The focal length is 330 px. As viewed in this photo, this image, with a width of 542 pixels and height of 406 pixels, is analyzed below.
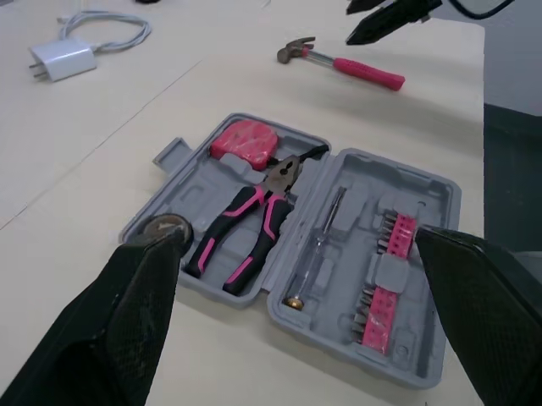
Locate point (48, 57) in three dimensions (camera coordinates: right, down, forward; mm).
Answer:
(-293, -192, 427)

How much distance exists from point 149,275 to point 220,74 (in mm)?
436

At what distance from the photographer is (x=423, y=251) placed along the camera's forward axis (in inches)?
3.86

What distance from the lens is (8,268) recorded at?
0.257 meters

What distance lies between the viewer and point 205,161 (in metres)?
0.328

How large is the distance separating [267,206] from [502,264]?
22.7 centimetres

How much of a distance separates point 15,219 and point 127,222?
0.100 meters

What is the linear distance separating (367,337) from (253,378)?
8.0cm

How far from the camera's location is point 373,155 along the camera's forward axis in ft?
1.095

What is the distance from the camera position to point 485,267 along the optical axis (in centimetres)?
7.0

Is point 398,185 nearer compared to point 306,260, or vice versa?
point 306,260

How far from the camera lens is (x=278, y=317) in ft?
0.729

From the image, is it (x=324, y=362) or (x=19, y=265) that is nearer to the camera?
(x=324, y=362)

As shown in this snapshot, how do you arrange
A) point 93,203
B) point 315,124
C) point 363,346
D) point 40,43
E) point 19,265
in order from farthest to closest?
point 40,43
point 315,124
point 93,203
point 19,265
point 363,346

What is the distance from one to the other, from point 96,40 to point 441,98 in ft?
1.710

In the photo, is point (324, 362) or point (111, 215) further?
point (111, 215)

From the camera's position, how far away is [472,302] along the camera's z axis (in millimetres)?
74

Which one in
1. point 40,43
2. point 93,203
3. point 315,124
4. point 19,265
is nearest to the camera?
point 19,265

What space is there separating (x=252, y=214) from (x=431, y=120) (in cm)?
27.0

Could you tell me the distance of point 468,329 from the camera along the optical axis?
0.246ft

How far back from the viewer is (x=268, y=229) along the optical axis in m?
0.271

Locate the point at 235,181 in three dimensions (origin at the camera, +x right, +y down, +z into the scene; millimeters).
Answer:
(-36, -21, 313)

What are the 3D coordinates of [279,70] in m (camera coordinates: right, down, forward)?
(0.009, -0.190, 0.471)
